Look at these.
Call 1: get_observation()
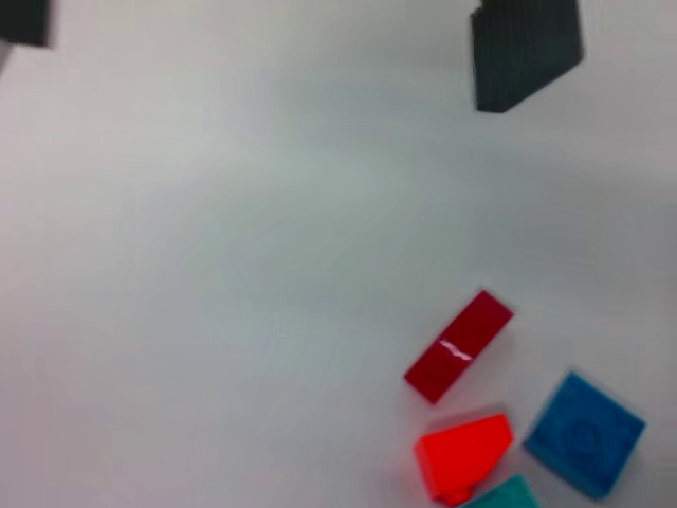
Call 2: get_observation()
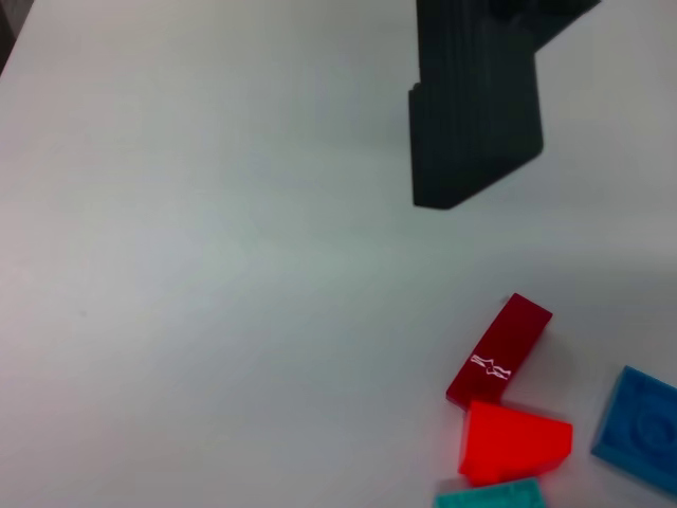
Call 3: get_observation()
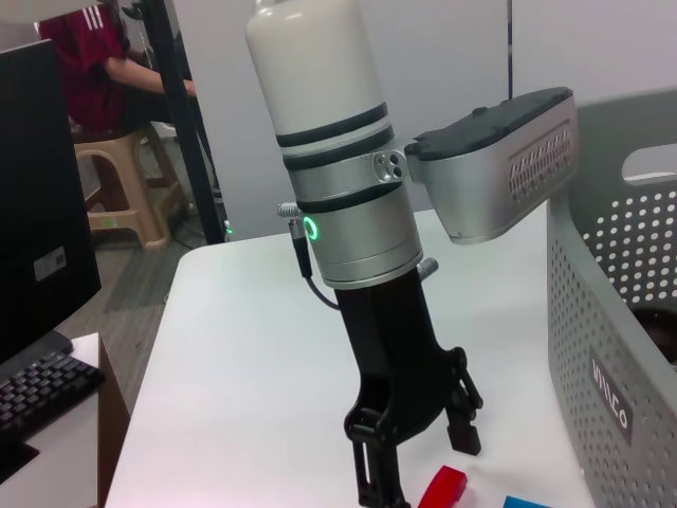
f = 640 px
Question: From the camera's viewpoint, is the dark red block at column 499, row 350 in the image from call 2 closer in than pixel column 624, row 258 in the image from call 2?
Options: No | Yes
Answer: Yes

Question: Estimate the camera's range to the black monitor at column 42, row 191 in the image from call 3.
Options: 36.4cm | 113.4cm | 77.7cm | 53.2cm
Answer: 77.7cm

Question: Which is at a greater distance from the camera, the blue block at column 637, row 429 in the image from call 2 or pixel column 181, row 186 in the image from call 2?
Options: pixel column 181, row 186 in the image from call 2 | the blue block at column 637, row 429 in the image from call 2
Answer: pixel column 181, row 186 in the image from call 2

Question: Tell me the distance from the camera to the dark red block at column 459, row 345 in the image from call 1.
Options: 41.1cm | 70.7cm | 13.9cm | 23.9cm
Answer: 23.9cm

